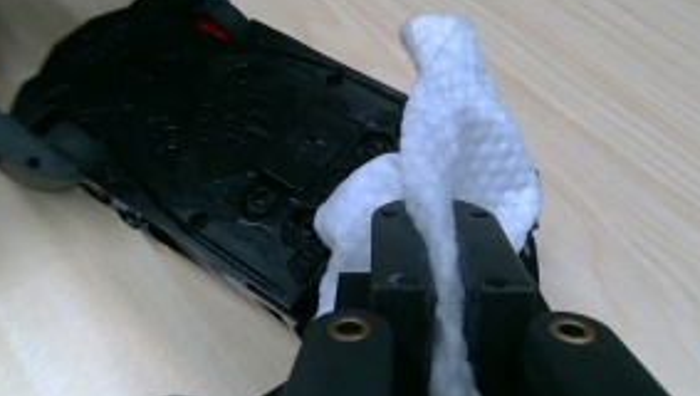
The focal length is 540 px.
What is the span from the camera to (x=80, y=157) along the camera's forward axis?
0.471 ft

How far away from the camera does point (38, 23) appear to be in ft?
0.704

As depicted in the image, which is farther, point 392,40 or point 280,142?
point 392,40

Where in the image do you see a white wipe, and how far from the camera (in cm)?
[463,169], 10.8 cm

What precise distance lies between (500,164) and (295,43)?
2.98 inches

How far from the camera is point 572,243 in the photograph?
162 mm

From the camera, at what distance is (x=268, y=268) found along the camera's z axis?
0.407 feet

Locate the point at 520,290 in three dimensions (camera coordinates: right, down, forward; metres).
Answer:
(0.023, 0.012, 0.070)

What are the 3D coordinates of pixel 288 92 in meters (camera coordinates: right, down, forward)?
(-0.017, -0.029, 0.148)

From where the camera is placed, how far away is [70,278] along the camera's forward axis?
0.150 metres

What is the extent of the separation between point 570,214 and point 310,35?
121 millimetres

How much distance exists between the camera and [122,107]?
148 mm

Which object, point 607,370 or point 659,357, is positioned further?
point 659,357

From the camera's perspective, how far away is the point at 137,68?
15.5 centimetres

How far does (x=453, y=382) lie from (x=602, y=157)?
0.449 ft

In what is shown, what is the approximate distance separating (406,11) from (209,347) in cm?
16.0

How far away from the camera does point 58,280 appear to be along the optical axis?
0.491ft

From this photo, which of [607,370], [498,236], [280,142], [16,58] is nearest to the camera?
[607,370]
